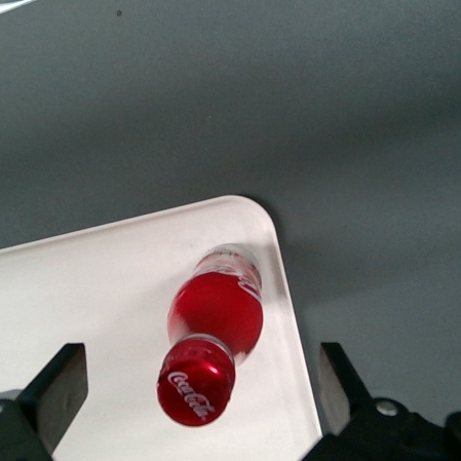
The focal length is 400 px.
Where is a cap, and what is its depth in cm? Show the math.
Position in the image: (196, 374)
Endpoints: (182, 423), (210, 337)
Apparent span = sqrt((210 - 182)^2 + (423 - 337)^2) = 90 px
Physical span: about 3.3 cm
Depth = focal length * physical span / apparent span = 400 * 3.3 / 90 = 14.7 cm
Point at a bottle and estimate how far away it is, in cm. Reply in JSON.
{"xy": [215, 314], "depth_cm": 19.2}
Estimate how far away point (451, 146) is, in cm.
30.3
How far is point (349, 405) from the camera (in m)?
0.103
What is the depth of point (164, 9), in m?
0.310
